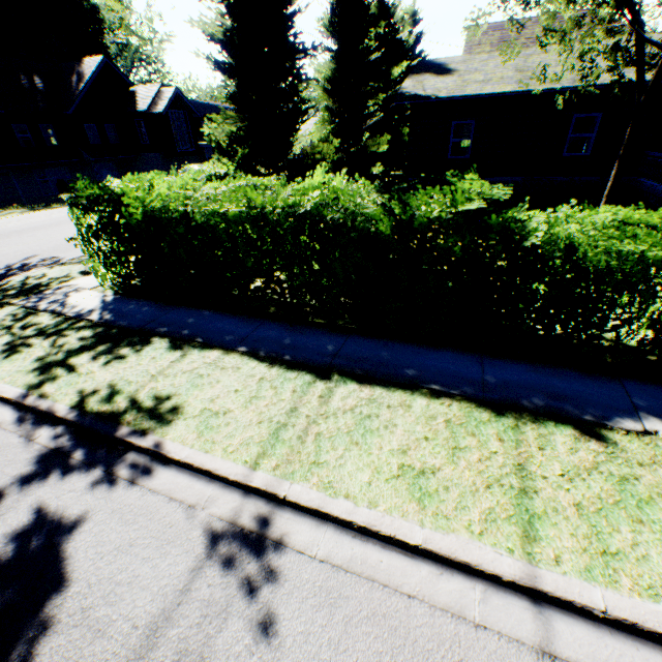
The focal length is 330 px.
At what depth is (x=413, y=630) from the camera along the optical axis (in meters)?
2.49

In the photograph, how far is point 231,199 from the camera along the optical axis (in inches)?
236

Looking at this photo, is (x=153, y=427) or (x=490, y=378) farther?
(x=490, y=378)

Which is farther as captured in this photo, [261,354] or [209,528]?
[261,354]

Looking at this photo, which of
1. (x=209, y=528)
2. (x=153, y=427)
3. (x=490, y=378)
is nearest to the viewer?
(x=209, y=528)

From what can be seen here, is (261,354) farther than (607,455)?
Yes

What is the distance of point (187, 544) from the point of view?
122 inches

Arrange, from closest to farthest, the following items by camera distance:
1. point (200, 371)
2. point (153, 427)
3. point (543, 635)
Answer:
point (543, 635), point (153, 427), point (200, 371)

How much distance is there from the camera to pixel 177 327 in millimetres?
6516

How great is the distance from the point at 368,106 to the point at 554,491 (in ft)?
64.6

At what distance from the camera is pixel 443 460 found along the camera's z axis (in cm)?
362

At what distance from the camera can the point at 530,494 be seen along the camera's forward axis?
3240mm

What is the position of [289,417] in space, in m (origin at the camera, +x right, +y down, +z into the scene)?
(-0.54, 1.12, 4.28)

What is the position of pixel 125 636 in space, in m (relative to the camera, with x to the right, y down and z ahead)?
(-1.57, 2.33, 2.53)

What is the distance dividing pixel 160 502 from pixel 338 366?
284 centimetres

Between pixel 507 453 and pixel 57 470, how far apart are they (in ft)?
16.9

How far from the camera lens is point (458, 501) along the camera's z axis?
3217 mm

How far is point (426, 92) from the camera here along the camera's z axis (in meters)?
15.4

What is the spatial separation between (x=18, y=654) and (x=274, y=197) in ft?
19.0

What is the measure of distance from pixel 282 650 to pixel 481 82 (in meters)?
20.0

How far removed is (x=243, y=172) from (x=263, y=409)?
29.1 ft

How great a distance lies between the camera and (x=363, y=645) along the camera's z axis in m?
2.42

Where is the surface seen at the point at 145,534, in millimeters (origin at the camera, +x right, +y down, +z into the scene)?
(-1788, 1957, 3188)
